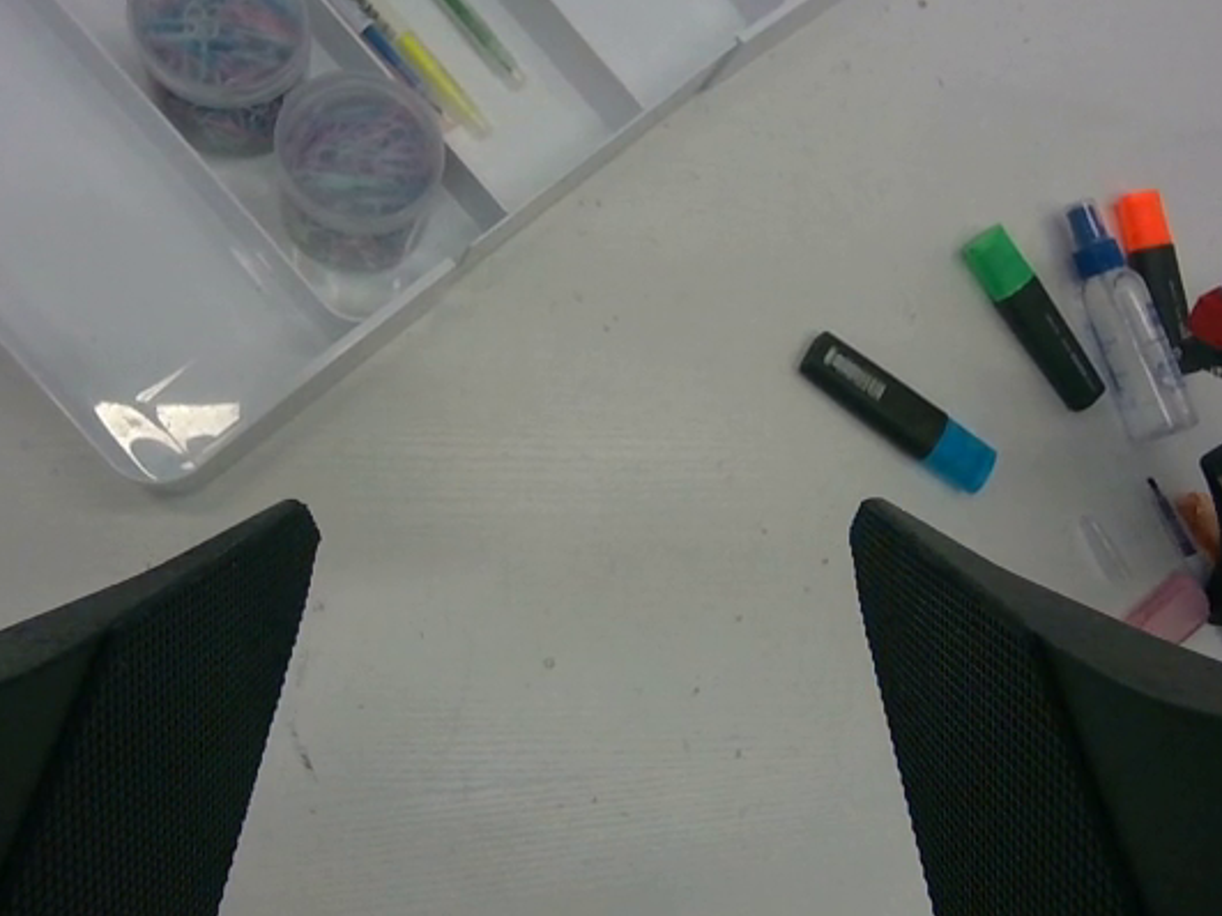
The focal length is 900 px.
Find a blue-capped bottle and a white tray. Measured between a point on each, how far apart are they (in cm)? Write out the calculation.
Blue-capped bottle: pixel (1147, 378), depth ~ 46.0 cm
White tray: pixel (130, 263), depth ~ 33.8 cm
Difference across the image ~ 46.0 cm
Depth difference = 46.0 - 33.8 = 12.2 cm
Total distance = sqrt(difference across the image**2 + depth difference**2) = sqrt(46.0**2 + 12.2**2) = 47.6 cm
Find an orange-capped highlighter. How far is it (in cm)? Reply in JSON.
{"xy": [1138, 210], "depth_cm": 49.5}
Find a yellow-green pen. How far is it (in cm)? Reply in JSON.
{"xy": [461, 107], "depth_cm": 38.4}
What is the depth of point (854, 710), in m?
0.40
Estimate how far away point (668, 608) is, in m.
0.38
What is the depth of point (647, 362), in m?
0.40
